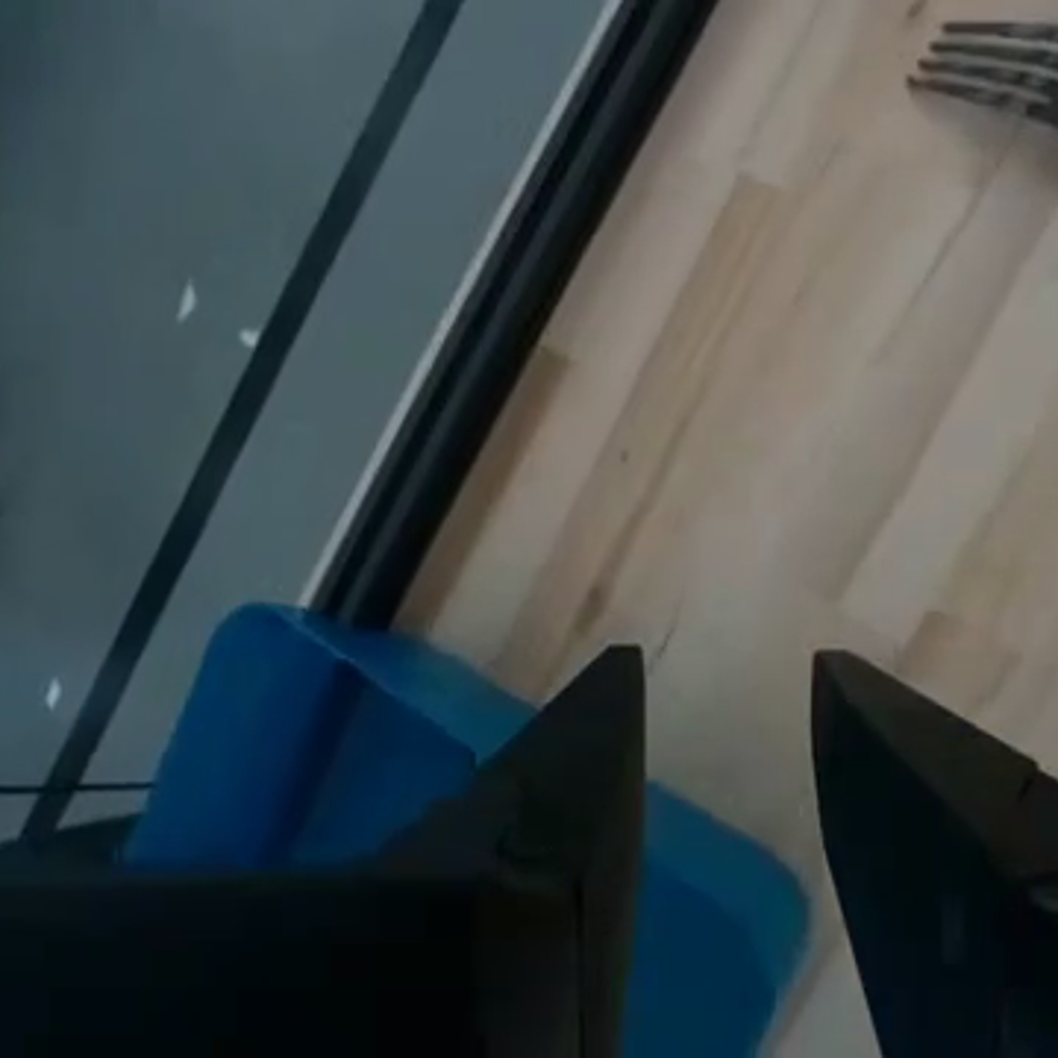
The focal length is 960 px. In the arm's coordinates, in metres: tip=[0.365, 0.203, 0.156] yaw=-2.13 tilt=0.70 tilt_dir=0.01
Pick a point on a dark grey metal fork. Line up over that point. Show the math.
Dark grey metal fork: pixel (1033, 69)
Going straight down, the gripper lands at: (954, 732)
Gap right in the picture: about 0.036 m
Gap up in the picture: about 0.172 m
Picture right, in the arm's axes = (cos(yaw), sin(yaw)) = (cos(-2.13), sin(-2.13)) = (-0.531, -0.848)
Picture up, in the arm's axes = (-sin(yaw), cos(yaw)) = (0.848, -0.531)
Move = gap right * picture right + gap up * picture up = 0.036 * (-0.531, -0.848) + 0.172 * (0.848, -0.531) = (0.127, -0.122) m
Target = tip + move = (0.365, 0.203) + (0.127, -0.122) = (0.492, 0.081) m
Length of the move = sqrt(0.127^2 + (-0.122)^2) = 0.176 m
Lined up to begin with (within 0.02 m)? 0.176 >= 0.02, so no
